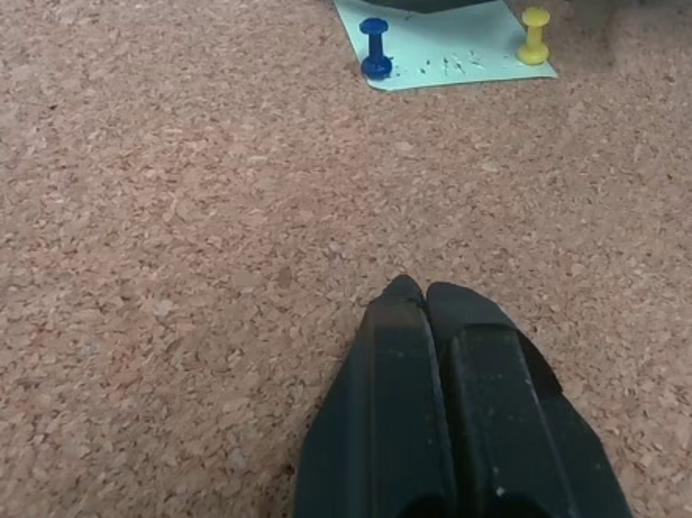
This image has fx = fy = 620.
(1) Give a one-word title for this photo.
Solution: Corkboard
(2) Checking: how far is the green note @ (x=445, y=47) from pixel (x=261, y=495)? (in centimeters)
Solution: The green note @ (x=445, y=47) and pixel (x=261, y=495) sit about 11.9 cm from each other.
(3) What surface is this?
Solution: A speckled brown cork board
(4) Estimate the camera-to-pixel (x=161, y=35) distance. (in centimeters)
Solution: Relative to the camera, pixel (x=161, y=35) sits at a depth of 15.2 cm.
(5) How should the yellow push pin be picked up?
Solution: Grip it by its plastic head and pull it straight out, keeping clear of the sharp point.
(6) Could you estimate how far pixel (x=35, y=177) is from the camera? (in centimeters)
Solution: In this image, the depth of pixel (x=35, y=177) is roughly 12.0 cm.
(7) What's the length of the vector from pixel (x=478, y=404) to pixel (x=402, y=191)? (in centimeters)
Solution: Pixel (x=478, y=404) and pixel (x=402, y=191) are 6.7 cm apart.
